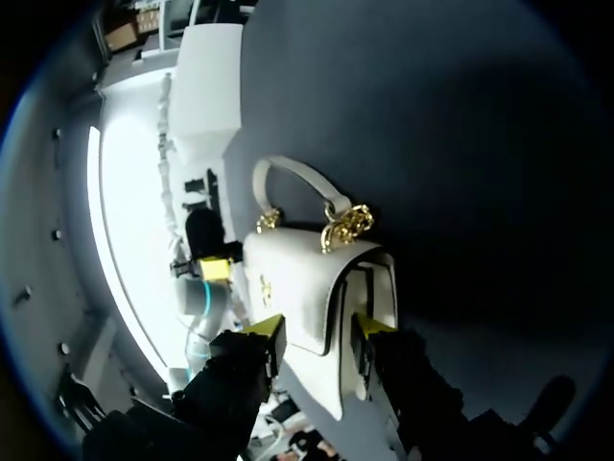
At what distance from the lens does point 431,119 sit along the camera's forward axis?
76 millimetres

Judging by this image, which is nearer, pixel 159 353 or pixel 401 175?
pixel 401 175

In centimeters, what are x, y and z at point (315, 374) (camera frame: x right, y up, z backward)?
(-0.1, -10.0, -12.6)

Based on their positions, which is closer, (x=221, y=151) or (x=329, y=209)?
(x=329, y=209)

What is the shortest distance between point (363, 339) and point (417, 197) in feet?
0.252

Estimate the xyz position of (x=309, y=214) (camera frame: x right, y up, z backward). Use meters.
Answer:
(-0.007, 0.023, -0.195)

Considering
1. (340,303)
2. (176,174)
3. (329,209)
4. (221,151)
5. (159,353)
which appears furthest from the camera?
(159,353)

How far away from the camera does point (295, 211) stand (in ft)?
0.711

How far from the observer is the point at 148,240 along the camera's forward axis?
148.4 cm

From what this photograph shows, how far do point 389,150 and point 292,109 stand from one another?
12.8 centimetres

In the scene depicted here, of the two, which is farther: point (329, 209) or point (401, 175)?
point (329, 209)

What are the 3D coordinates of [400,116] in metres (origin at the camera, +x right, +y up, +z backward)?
(0.045, 0.066, -0.090)

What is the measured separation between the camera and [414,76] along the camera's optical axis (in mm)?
72

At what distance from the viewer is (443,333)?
0.094 metres

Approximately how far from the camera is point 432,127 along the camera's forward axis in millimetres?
77

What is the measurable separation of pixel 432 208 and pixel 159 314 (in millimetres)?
2568

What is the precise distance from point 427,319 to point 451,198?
7.3 centimetres

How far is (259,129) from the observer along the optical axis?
260 mm

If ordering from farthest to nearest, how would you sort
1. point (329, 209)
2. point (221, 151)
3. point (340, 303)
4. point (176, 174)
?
1. point (176, 174)
2. point (221, 151)
3. point (329, 209)
4. point (340, 303)

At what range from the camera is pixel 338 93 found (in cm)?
12.1

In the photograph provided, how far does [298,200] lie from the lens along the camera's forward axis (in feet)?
0.676

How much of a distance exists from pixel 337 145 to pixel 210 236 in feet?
0.857

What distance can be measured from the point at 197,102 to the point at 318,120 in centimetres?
30.7
